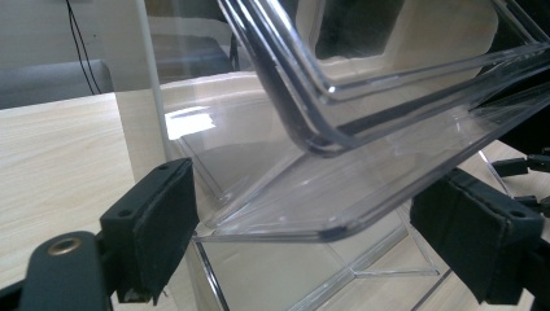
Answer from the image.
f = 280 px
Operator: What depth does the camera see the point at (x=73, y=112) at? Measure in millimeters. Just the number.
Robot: 356
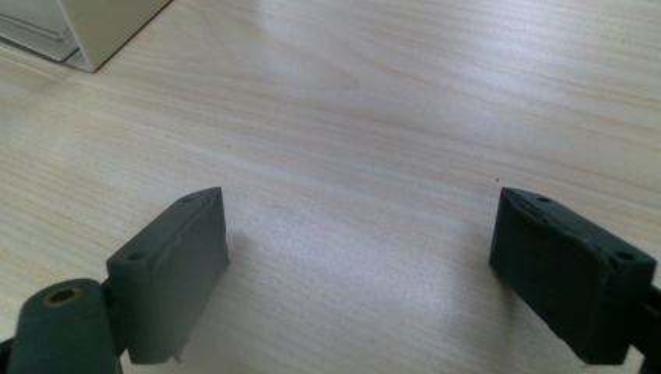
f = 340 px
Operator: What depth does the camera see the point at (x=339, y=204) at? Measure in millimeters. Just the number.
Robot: 138
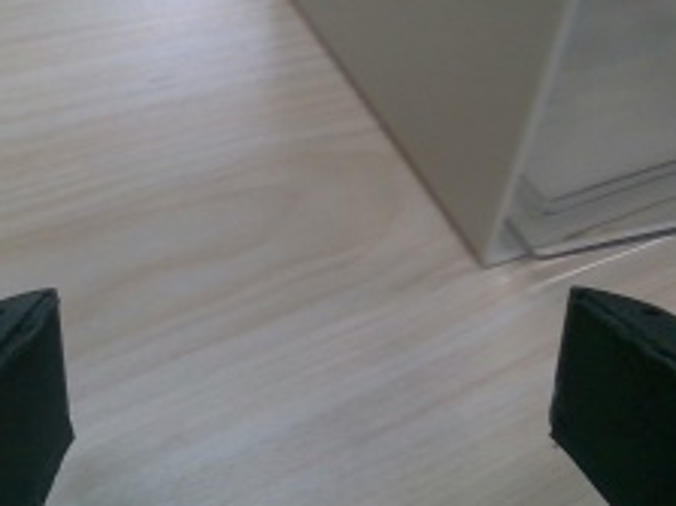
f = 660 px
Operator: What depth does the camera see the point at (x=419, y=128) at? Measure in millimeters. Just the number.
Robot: 168
